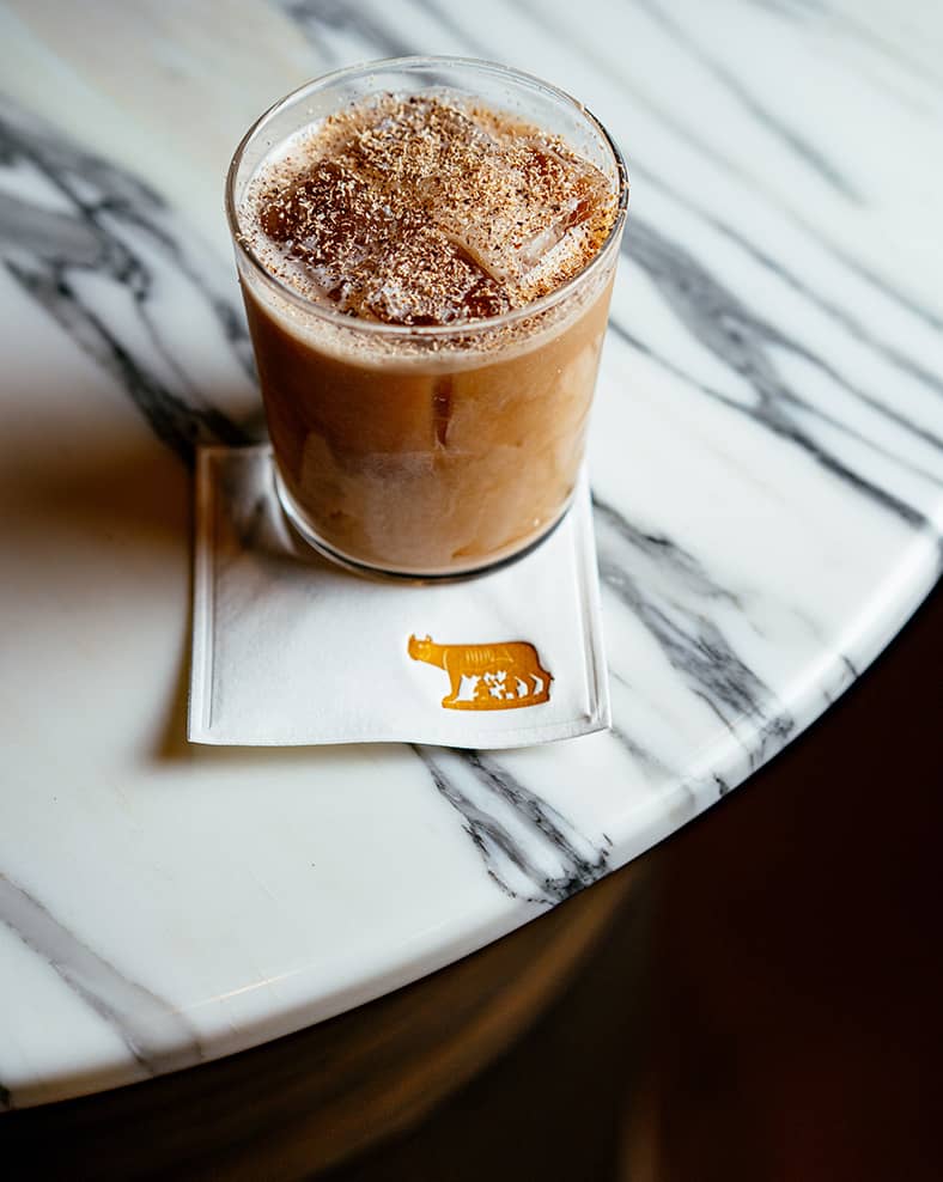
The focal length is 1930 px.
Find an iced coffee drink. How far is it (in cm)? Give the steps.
Pixel: (426, 306)
Edge pixels: (423, 576), (426, 59)
Apparent span = √((426 - 423)² + (576 - 59)²) = 517 px
True span ≈ 12.1 cm
Distance = focal length × true span / apparent span = 1930 × 12.1 / 517 = 45.2 cm
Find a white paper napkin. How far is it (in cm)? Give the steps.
Pixel: (383, 633)
Edge pixels: (196, 604), (606, 672)
Apparent span = √((606 - 196)² + (672 - 604)²) = 416 px
True span ≈ 10.3 cm
Distance = focal length × true span / apparent span = 1930 × 10.3 / 416 = 47.8 cm
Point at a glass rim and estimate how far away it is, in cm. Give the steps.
Pixel: (451, 327)
Edge pixels: (225, 201), (627, 205)
Apparent span = √((627 - 225)² + (205 - 201)²) = 402 px
True span ≈ 8.9 cm
Distance = focal length × true span / apparent span = 1930 × 8.9 / 402 = 42.7 cm
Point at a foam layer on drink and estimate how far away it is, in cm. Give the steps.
Pixel: (427, 213)
Edge pixels: (241, 213), (614, 213)
Apparent span = 614 - 241 = 373 px
True span ≈ 8.6 cm
Distance = focal length × true span / apparent span = 1930 × 8.6 / 373 = 44.5 cm
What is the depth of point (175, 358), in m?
0.546
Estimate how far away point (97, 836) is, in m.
0.455
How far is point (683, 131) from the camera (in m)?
0.606
